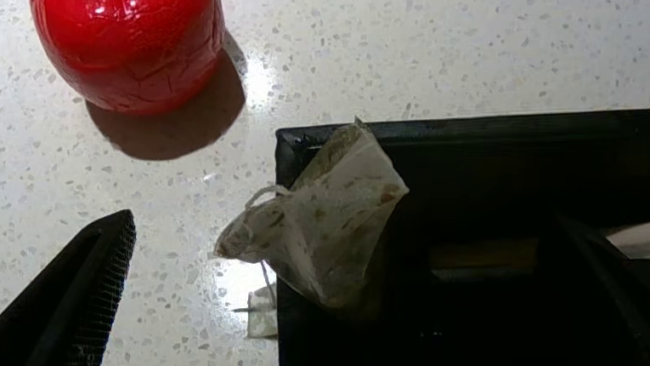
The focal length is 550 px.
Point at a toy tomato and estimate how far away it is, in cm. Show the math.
Position in the image: (126, 4)
Edges: (36, 28), (223, 28)
Apparent span = 223 - 36 = 187 px
Real span ≈ 7.0 cm
Depth = focal length × real span / apparent span = 550 × 7.0 / 187 = 20.6 cm
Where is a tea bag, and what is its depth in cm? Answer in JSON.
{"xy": [311, 230], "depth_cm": 11.1}
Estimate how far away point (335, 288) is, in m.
0.12
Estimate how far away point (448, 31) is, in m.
0.24
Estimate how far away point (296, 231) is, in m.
0.11
